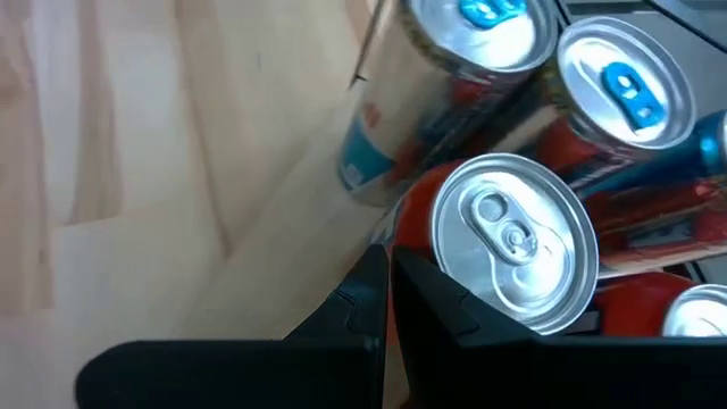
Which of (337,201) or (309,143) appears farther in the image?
(309,143)

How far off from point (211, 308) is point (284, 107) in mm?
164

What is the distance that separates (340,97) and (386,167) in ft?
0.48

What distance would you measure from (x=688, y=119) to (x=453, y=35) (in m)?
0.09

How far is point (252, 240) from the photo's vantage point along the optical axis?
21.1 centimetres

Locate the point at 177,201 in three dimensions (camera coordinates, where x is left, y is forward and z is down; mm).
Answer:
(125, 252, 0)

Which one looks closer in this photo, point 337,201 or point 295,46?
point 337,201

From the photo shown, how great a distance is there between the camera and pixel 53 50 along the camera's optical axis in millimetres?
267

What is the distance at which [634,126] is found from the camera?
4.70 inches

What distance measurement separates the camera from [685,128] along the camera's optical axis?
12.1 cm

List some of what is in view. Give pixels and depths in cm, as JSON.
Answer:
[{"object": "red can", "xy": [517, 245], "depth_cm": 11.0}]

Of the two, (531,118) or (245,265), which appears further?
(245,265)

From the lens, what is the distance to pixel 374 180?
0.20m

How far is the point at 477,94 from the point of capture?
0.12 m

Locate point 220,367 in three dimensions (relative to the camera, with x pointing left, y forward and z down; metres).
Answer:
(0.013, 0.034, 0.015)

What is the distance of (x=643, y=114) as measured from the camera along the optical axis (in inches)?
4.80

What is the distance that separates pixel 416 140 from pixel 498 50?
50 mm

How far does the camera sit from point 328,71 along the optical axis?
1.027ft
